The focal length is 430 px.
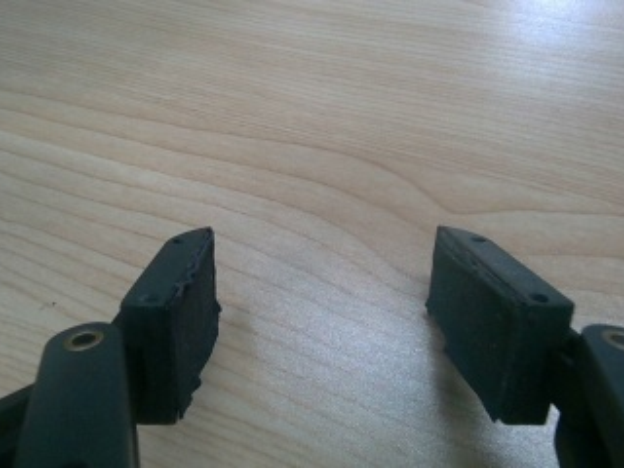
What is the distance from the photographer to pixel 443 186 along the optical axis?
131mm

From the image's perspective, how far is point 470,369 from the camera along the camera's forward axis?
0.080 metres

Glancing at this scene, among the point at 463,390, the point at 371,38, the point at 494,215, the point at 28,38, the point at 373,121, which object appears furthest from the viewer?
the point at 28,38

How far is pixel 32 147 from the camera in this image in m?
0.159

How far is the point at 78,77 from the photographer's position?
0.181m

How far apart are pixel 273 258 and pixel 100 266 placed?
5.4cm

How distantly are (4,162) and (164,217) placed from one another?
3.05 inches

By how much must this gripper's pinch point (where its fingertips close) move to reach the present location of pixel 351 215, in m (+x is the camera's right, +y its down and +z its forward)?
(0.010, -0.012, 0.016)

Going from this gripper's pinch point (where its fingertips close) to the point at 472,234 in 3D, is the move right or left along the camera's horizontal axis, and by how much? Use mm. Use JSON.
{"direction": "right", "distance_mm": 31}

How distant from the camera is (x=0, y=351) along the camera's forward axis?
11.4cm

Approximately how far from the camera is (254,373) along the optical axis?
0.106 metres

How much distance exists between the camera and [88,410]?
1.98 inches

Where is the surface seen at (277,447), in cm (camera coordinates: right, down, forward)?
(-0.8, 4.9, 9.7)

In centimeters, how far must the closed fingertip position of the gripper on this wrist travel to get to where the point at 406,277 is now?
2.4

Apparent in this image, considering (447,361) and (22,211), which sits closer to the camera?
(447,361)

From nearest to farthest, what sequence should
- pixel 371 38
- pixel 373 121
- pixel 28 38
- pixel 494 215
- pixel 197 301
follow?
pixel 197 301, pixel 494 215, pixel 373 121, pixel 371 38, pixel 28 38

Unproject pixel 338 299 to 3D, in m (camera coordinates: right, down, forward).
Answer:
(0.007, 0.018, 0.115)

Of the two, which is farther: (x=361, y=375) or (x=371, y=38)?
(x=371, y=38)

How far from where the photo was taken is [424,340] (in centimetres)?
10.7

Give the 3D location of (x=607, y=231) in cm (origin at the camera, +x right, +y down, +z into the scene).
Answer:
(8.0, -0.1, 11.8)

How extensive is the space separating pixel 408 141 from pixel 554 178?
0.044 m

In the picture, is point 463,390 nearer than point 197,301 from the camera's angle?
No

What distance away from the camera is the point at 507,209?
125 millimetres

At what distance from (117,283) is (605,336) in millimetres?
117

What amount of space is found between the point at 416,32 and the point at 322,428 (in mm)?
152

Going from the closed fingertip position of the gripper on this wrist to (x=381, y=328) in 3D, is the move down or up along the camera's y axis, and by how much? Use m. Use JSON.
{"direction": "down", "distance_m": 0.018}

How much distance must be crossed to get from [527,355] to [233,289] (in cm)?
7.6
